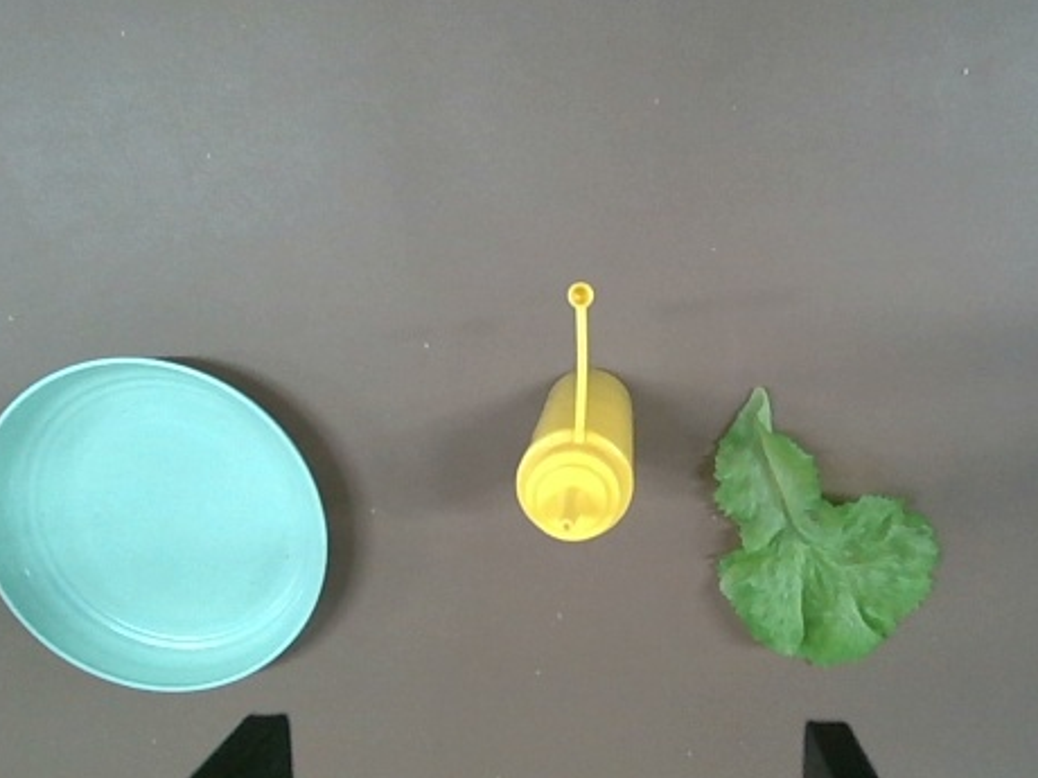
- To remove the mint-green plate at column 152, row 522 from the shot by discarding one half, left or right, which half goes? Return JSON.
- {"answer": "left"}
- Spin the picture a full turn in its own plane. Which side of the yellow squeeze bottle at column 574, row 474 is the green lettuce leaf on then, left or right? Return JSON.
- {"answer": "right"}
- If the wrist camera rolled 180 degrees about its lens axis, on which side of the yellow squeeze bottle at column 574, row 474 would the green lettuce leaf appear, left or right? Return JSON.
- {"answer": "left"}
